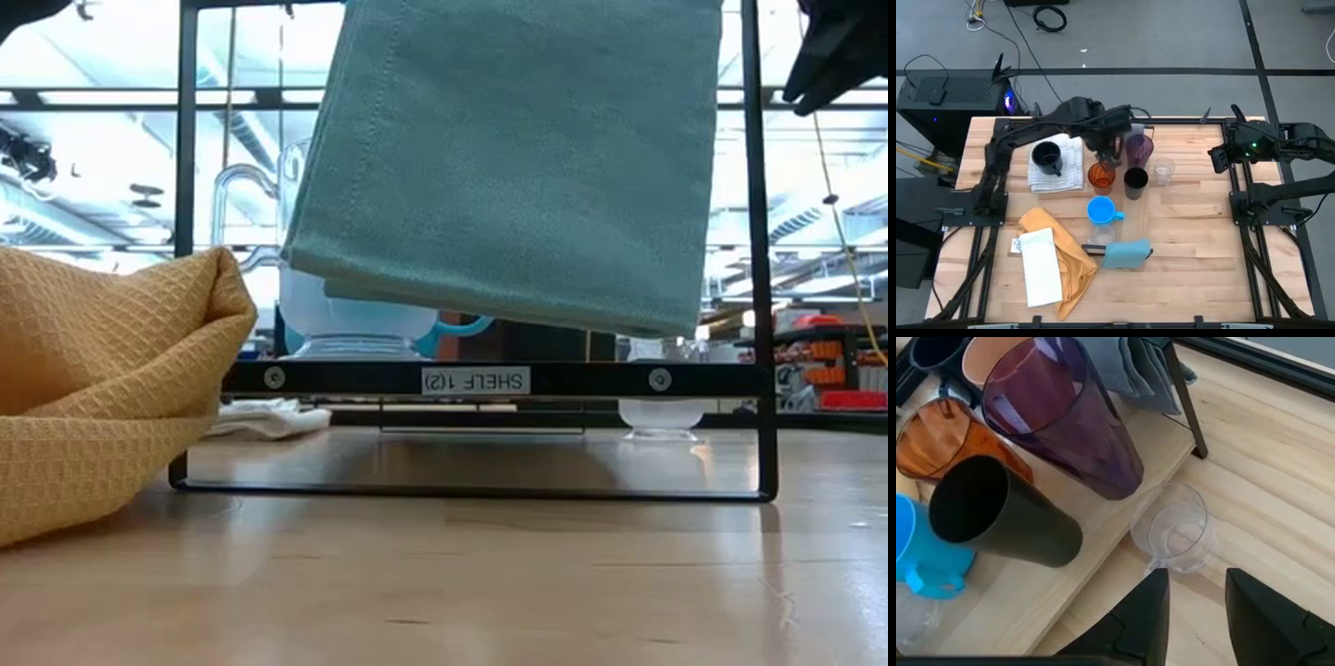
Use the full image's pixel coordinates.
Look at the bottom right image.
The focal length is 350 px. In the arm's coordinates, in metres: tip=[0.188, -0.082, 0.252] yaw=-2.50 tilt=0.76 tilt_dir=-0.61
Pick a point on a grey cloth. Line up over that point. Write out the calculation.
Grey cloth: pixel (1139, 349)
Going straight down, the gripper lands at: (1256, 629)
Error right in the picture ≈ -0.068 m
Error up in the picture ≈ 0.217 m
Picture right, in the arm's axes = (cos(yaw), sin(yaw)) = (cos(-2.50), sin(-2.50)) = (-0.801, -0.598)
Picture up, in the arm's axes = (-sin(yaw), cos(yaw)) = (0.598, -0.801)
Move = error right × picture right + error up × picture up = -0.068 × (-0.801, -0.598) + 0.217 × (0.598, -0.801) = (0.184, -0.133) m
Goal = tip + move = (0.188, -0.082) + (0.184, -0.133) = (0.372, -0.215) m
Length of the move = √(0.184² + (-0.133)²) = 0.227 m
Lined up to begin with (within 0.02 m)? 0.227 ≥ 0.02, so no
